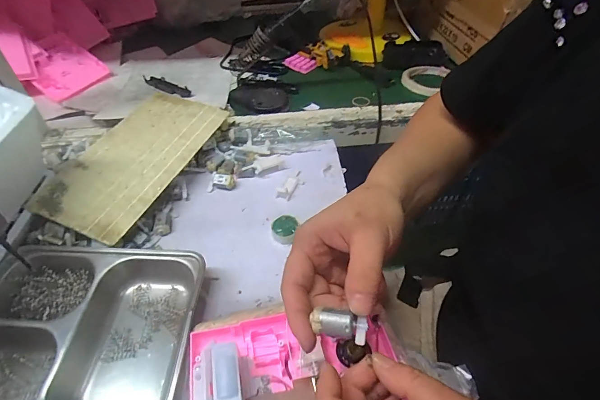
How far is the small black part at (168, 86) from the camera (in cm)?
63.6
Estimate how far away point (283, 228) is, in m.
0.392
